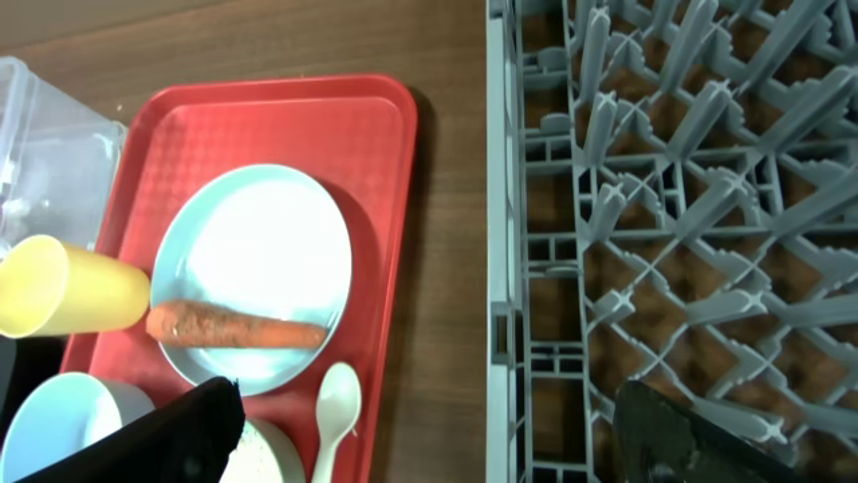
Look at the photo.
which is further from the gripper's fingertips, the dishwasher rack at column 721, row 201 or the plate at column 255, row 252? give the object's name.
the plate
Which direction, right or left, would a robot push the dishwasher rack at column 721, row 201 to get it to the red tray at column 329, row 126?
left
Hey, how would you shift the cup at column 73, row 293 so it ends up where the red tray at column 329, row 126 is? Use the camera's left/right, up/down and forward/back.
17.4 centimetres to the right / 13.8 centimetres up / 6.5 centimetres forward
